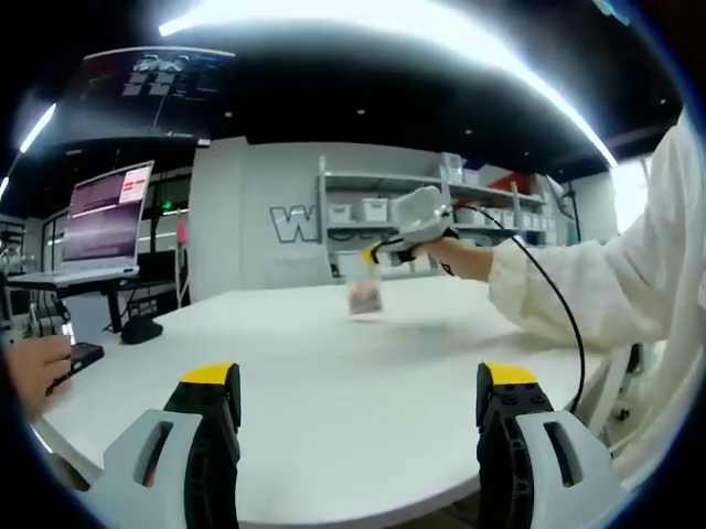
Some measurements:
Q: Looking at this photo, is the point at (x=198, y=215) farther from the camera than the small bag at (x=365, y=294)? (Y/N)
A: Y
Q: closer to camera: the point at (x=463, y=94) or the point at (x=286, y=445)?
A: The closer one is the point at (x=286, y=445).
Q: What's the distance from my viewpoint to the point at (x=440, y=118)?
A: Depth: 2.68 meters.
